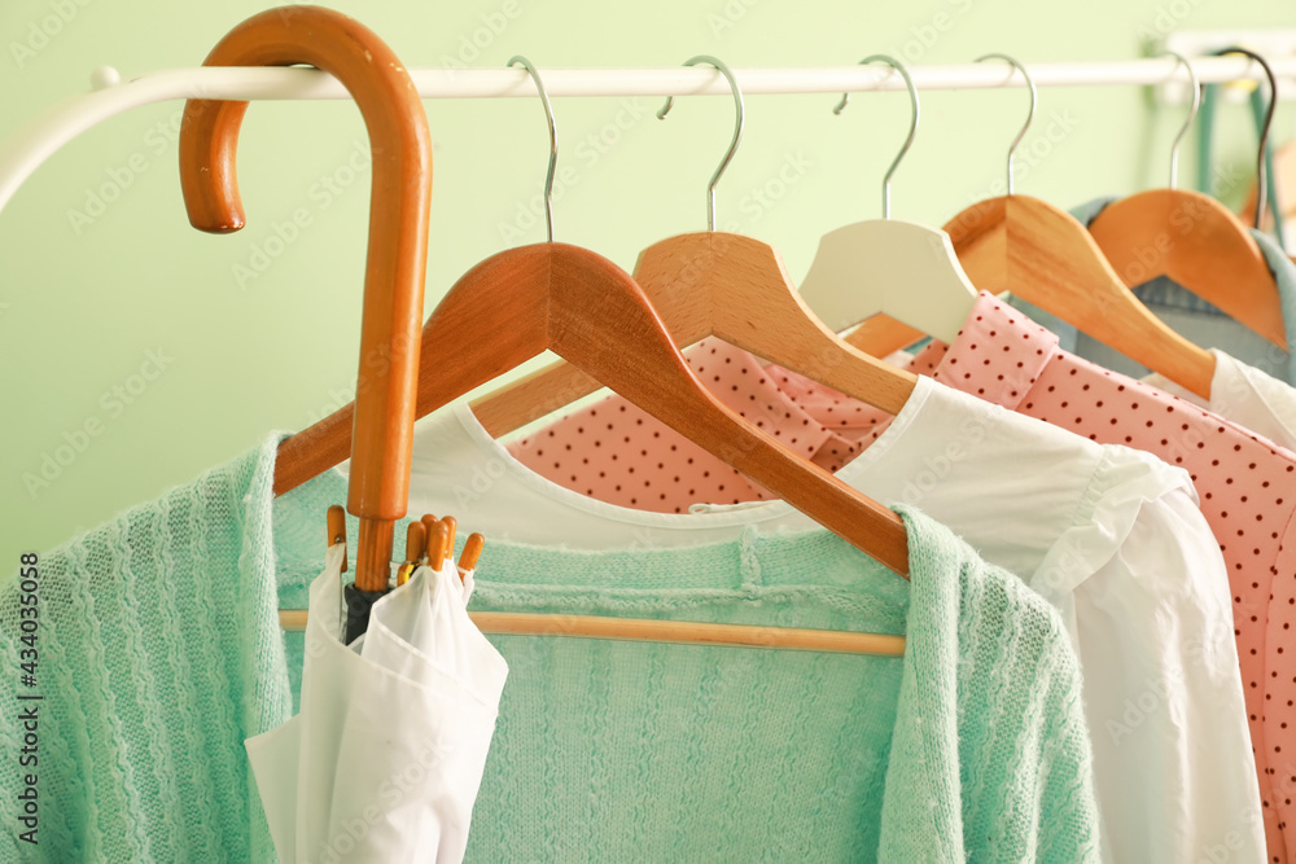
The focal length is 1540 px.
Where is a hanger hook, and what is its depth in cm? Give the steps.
Position in the image: (552, 139)
Endpoints: (525, 57), (552, 241)
Size in the image = √((552 − 525)² + (241 − 57)²) = 186 px
Physical size ≈ 11.5 cm
Distance = focal length × physical size ÷ size in the image = 1540 × 11.5 ÷ 186 = 95.2 cm
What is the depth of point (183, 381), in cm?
136.7
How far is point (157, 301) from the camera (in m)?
1.341
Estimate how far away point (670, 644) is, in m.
0.962
